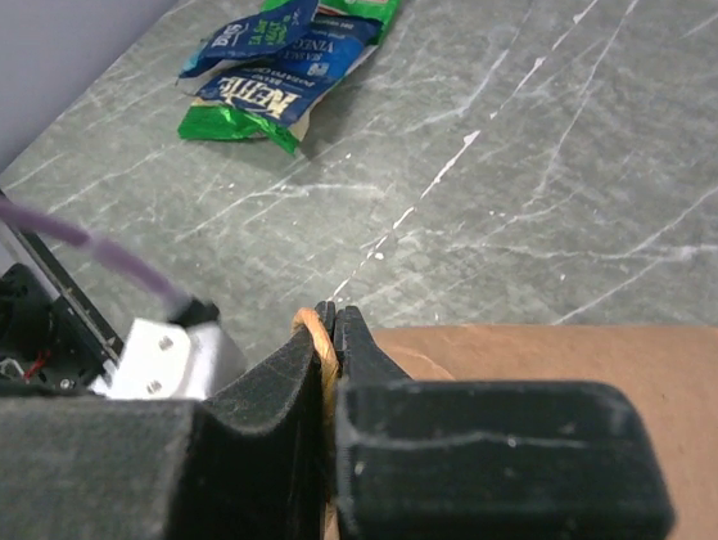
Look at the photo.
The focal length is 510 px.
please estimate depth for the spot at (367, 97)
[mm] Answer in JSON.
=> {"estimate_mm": 590}
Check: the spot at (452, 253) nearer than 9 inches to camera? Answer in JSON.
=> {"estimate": false}
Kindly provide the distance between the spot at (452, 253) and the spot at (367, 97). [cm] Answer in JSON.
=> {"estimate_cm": 22.3}
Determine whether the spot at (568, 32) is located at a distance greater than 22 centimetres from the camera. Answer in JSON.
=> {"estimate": true}
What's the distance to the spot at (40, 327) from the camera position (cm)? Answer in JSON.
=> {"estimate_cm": 55.6}
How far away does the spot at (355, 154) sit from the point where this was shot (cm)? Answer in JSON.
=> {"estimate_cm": 56.7}
